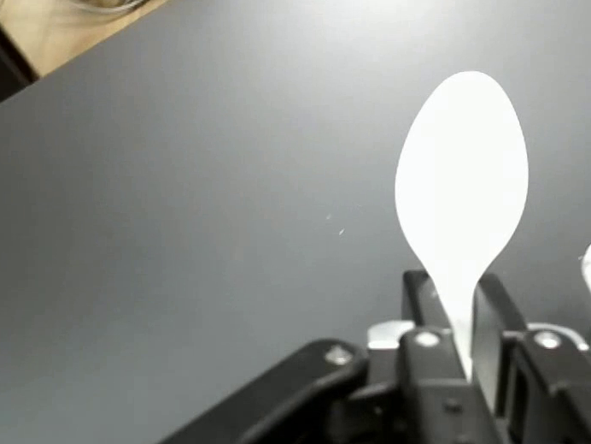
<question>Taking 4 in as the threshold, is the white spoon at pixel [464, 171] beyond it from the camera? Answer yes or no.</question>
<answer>Yes.</answer>
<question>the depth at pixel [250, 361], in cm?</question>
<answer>38.8 cm.</answer>
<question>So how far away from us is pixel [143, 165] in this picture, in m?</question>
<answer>0.430 m.</answer>
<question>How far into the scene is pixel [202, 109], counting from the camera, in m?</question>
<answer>0.442 m.</answer>
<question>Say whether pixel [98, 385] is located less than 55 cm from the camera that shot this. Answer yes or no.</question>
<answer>Yes.</answer>
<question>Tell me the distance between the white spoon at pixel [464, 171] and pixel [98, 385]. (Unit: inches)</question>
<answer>11.8 in.</answer>
